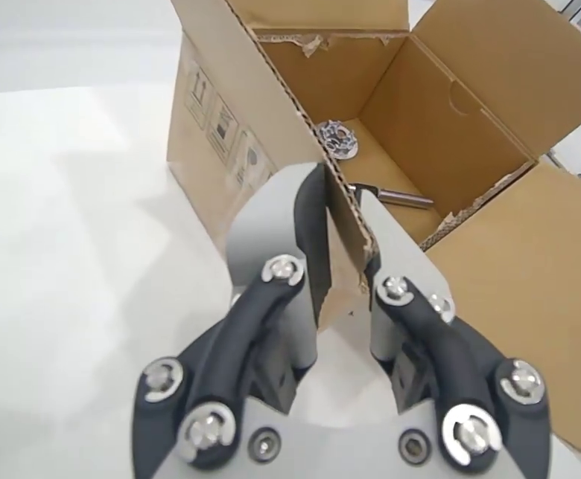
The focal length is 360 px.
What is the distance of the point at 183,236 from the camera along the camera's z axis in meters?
0.365

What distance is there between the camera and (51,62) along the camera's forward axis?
48.16 inches

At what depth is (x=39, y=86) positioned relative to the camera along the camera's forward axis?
1.159 meters

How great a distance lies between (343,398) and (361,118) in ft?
1.264

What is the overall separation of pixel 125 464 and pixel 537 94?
0.484m

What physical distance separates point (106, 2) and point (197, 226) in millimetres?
1591

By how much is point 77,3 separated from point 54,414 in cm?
169.0

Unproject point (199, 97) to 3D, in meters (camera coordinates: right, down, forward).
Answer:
(-0.065, -0.101, 0.253)

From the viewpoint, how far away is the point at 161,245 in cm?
35.4

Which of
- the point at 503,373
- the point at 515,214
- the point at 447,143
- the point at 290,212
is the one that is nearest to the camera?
the point at 503,373

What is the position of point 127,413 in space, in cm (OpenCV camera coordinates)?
(-11.8, 12.6, 28.6)

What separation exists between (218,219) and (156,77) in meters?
1.256

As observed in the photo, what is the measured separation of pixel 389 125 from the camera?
49.2cm

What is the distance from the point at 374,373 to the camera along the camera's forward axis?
358 millimetres

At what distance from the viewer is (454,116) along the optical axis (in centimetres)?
40.2

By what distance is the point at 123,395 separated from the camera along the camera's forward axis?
0.953 feet

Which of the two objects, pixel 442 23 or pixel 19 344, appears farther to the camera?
pixel 442 23

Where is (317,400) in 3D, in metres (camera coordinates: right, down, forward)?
(0.025, 0.142, 0.329)

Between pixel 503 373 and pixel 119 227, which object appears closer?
pixel 503 373

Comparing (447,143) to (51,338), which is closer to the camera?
(51,338)

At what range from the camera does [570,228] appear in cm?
24.5

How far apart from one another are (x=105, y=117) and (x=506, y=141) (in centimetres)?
44.7

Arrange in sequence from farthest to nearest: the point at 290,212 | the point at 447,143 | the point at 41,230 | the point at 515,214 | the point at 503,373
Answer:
the point at 447,143 → the point at 41,230 → the point at 515,214 → the point at 290,212 → the point at 503,373
